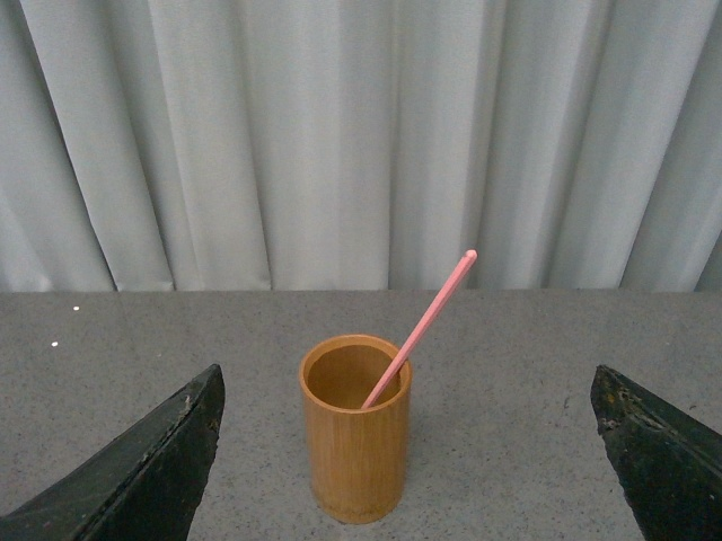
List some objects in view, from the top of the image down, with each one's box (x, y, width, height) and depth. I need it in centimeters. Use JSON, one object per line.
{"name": "gray curtain", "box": [0, 0, 722, 291], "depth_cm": 56.6}
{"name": "pink straw", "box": [361, 250, 116, 159], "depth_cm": 29.8}

